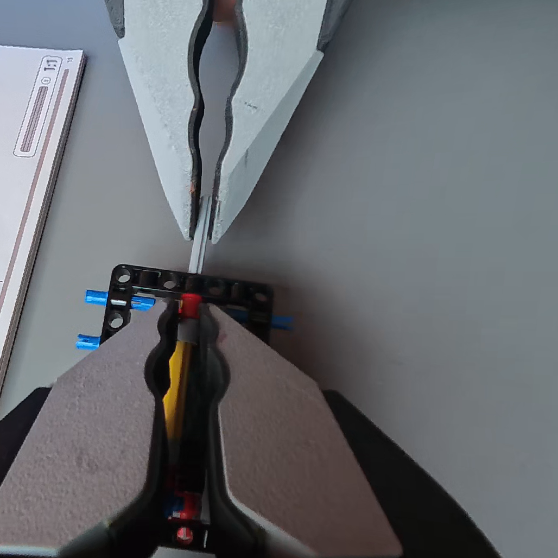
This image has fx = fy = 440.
depth of pixel x=429, y=173
Report lengths in inches.
8.9 inches

Who is nearer to the camera, pixel x=90, y=128 or pixel x=244, y=136?
pixel x=244, y=136

How far away from the viewer does pixel x=373, y=520 sit? Report lengths in inches.
2.7 inches

Identify the one closer to the camera: pixel x=224, y=8 or pixel x=305, y=111.
pixel x=224, y=8

How far away does pixel x=379, y=333 sit from the point where this was shot? Report lengths in inches.
7.4 inches

